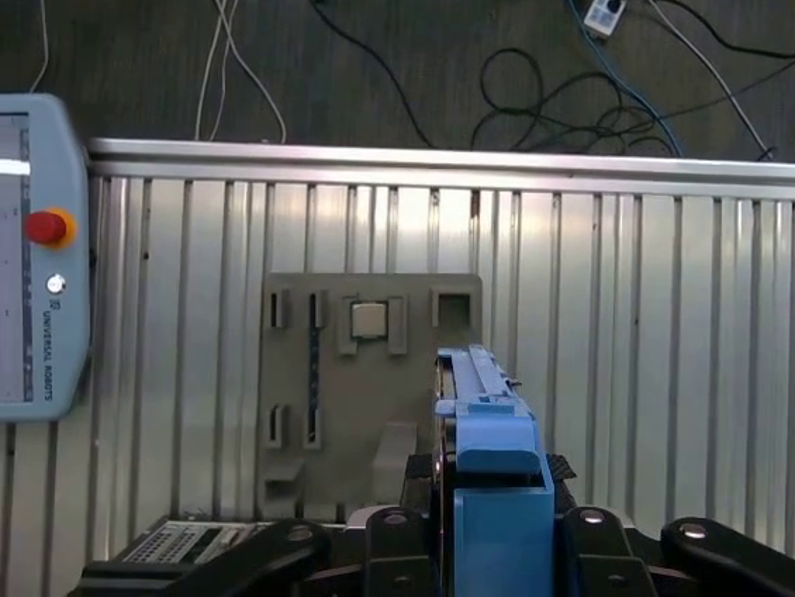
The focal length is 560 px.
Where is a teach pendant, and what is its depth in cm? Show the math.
Position in the image: (30, 259)
Endpoints: (45, 95), (45, 420)
Apparent span = 420 - 95 = 325 px
Real span ≈ 29.3 cm
Distance = focal length · real span / apparent span = 560 · 29.3 / 325 = 50.5 cm
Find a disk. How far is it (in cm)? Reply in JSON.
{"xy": [487, 400], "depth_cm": 14.4}
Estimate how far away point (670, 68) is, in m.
1.407
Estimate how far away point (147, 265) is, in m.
0.541
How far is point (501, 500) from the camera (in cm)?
11.7
